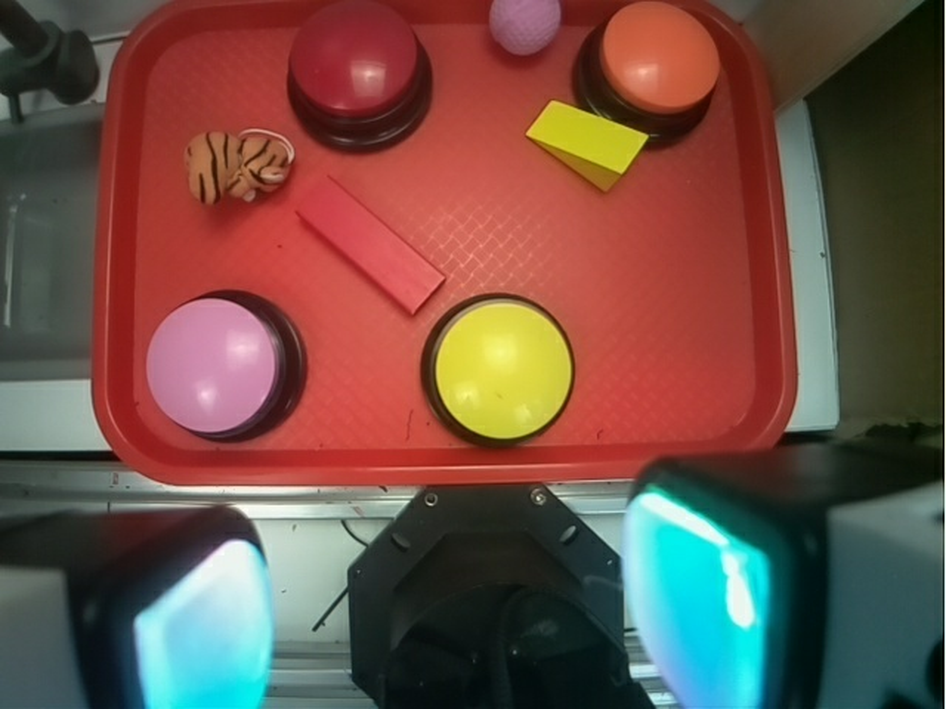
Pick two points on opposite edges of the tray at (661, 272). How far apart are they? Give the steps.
True size ≈ 40.9 cm
Edge pixels: (98, 242), (785, 242)
Apparent size = 785 − 98 = 687 px
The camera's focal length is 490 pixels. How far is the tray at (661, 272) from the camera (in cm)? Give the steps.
Distance from the camera = focal length × true size ÷ apparent size = 490 × 40.9 ÷ 687 = 29.2 cm
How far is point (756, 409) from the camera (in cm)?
28.7
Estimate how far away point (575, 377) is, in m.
0.288
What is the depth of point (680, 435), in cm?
28.8
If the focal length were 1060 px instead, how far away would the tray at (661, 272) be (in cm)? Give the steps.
Distance from the camera = focal length × true size ÷ apparent size = 1060 × 40.9 ÷ 687 = 63.1 cm
